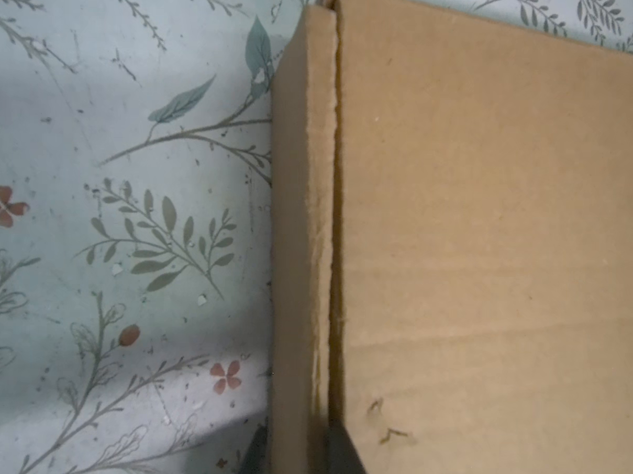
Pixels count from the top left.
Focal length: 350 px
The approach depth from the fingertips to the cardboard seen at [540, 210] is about 0.053 metres.
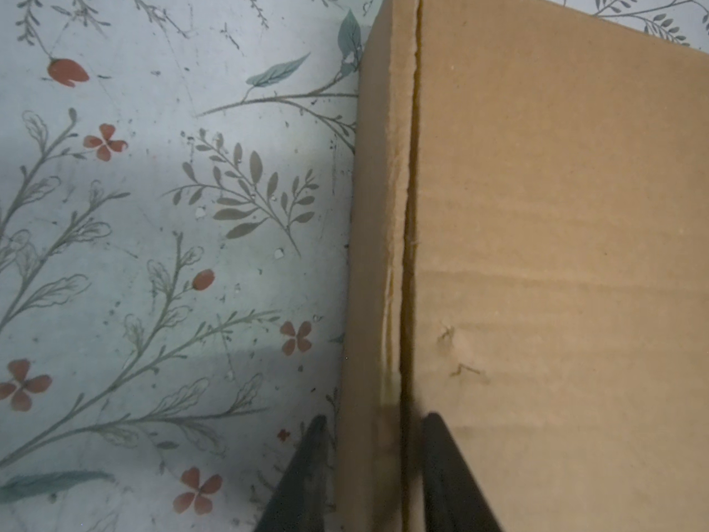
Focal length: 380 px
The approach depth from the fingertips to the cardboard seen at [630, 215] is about 0.054 metres.
